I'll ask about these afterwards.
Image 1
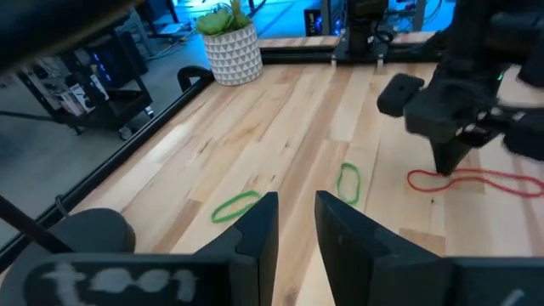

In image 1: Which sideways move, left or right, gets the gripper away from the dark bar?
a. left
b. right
b
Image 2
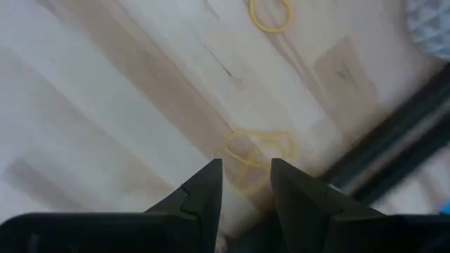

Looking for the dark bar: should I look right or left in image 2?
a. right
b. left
a
